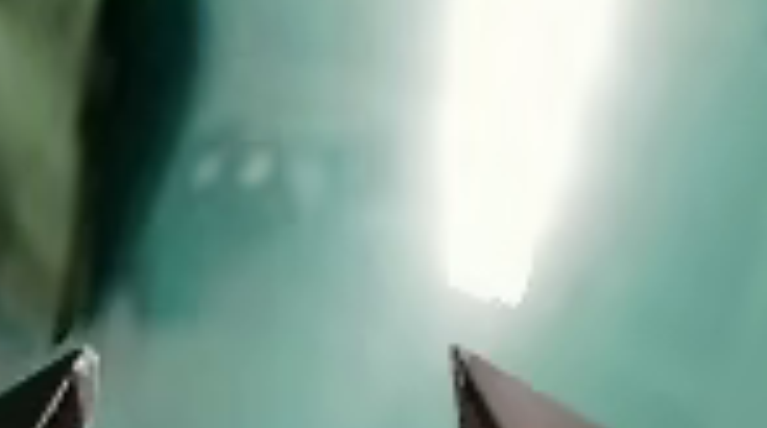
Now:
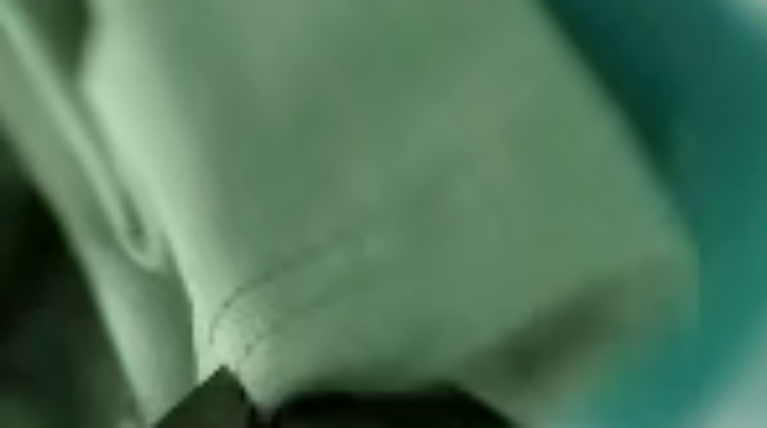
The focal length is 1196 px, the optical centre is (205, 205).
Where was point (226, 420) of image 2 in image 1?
on the gripper
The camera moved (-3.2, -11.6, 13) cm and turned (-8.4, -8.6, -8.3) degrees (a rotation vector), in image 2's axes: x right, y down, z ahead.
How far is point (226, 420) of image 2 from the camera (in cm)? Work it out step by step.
In image 1: it moves with the camera, so can't triangulate
Estimated depth ~ 14.2 cm
